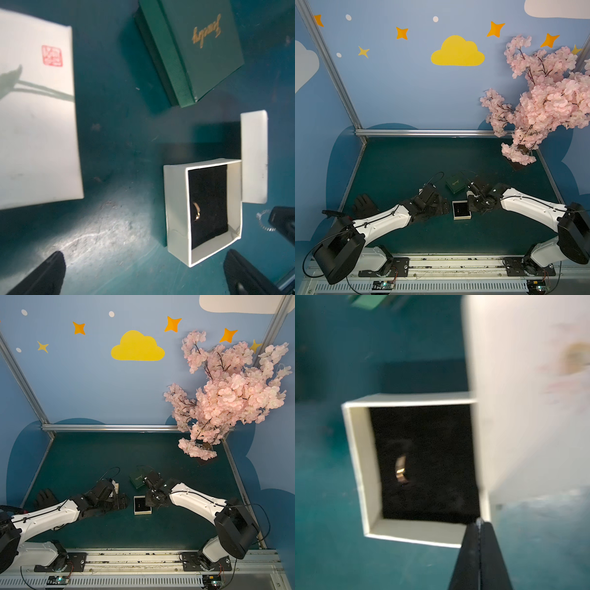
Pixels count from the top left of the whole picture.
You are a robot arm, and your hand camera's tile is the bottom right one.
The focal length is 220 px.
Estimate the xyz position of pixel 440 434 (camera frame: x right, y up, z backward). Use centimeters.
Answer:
(0.0, 0.5, -14.2)

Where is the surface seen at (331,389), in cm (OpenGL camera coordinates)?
(-8.5, 4.0, -18.4)

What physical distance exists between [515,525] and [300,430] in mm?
190

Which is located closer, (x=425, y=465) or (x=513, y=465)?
(x=513, y=465)

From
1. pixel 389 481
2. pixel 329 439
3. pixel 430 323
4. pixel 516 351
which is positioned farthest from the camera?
pixel 329 439

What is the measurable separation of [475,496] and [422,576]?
102 mm

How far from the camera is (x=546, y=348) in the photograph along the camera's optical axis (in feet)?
0.276

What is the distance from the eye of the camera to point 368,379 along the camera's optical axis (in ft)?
0.557

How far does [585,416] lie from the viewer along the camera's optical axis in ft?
0.301

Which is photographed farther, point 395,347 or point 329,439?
point 329,439

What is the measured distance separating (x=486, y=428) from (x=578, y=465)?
0.048 meters

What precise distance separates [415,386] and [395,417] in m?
0.025

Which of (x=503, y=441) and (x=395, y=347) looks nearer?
(x=503, y=441)

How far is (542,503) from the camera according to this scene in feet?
0.486

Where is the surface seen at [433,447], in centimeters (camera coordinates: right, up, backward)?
(-0.5, -0.2, -14.6)

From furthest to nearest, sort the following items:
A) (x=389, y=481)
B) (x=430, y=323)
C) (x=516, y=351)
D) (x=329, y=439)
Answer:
1. (x=329, y=439)
2. (x=389, y=481)
3. (x=430, y=323)
4. (x=516, y=351)

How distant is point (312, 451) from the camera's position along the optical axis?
8.23 inches

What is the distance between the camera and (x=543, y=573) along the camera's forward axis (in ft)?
0.533

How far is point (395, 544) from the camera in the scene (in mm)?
205

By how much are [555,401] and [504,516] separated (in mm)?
97

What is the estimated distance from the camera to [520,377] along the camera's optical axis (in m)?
0.087

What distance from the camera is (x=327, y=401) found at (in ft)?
0.618

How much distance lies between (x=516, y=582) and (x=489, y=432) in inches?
5.27
